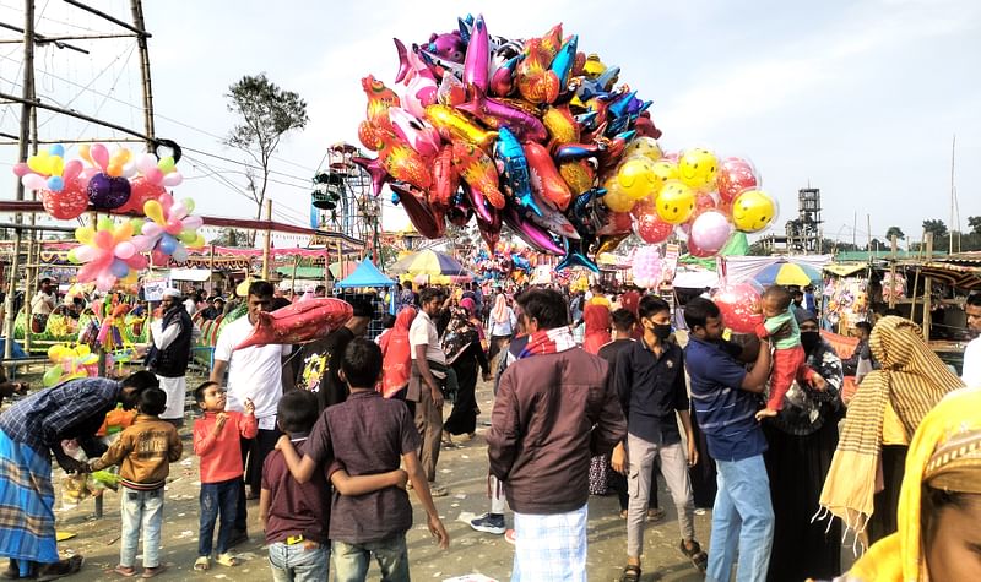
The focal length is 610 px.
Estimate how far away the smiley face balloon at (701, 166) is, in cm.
407.4
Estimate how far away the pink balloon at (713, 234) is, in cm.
399.8
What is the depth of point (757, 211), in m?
3.93
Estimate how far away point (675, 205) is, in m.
4.01
